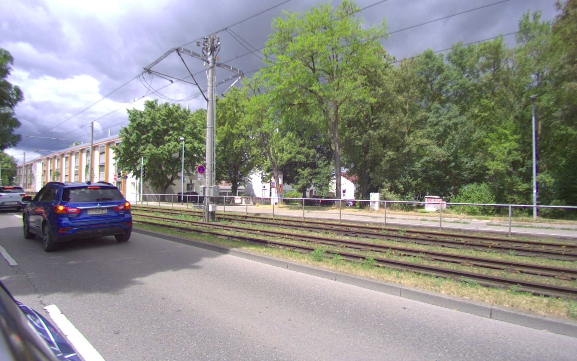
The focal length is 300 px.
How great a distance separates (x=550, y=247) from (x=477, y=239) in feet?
5.58

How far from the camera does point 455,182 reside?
22.6 meters

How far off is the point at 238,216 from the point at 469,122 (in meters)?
17.0

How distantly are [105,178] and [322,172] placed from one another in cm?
3260

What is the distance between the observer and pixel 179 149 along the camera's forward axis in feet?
111

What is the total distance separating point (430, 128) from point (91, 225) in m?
22.2

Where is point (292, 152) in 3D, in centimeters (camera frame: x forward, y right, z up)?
(3463, 101, 306)

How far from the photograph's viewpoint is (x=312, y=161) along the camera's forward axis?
34.2 metres

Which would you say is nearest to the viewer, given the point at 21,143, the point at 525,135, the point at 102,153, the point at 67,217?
the point at 67,217

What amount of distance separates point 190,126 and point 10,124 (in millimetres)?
18833

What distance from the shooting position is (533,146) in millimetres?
18490

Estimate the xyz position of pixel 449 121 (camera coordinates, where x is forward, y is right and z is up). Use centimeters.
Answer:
(2167, 1192, 408)

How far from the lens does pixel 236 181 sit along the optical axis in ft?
159

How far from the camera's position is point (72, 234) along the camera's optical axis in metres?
6.16

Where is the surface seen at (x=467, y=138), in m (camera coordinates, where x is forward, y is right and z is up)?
(21.63, 13.22, 2.88)

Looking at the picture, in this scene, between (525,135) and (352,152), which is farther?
(352,152)

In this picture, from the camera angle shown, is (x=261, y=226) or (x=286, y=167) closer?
(x=261, y=226)

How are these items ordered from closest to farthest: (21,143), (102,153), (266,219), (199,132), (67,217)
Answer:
(67,217), (266,219), (21,143), (199,132), (102,153)

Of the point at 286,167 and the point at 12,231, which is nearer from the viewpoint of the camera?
the point at 12,231

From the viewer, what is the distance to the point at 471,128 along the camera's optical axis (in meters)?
21.0

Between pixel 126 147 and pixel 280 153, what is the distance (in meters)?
17.5

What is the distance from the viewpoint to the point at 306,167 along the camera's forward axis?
1377 inches

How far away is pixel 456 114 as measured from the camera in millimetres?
21158
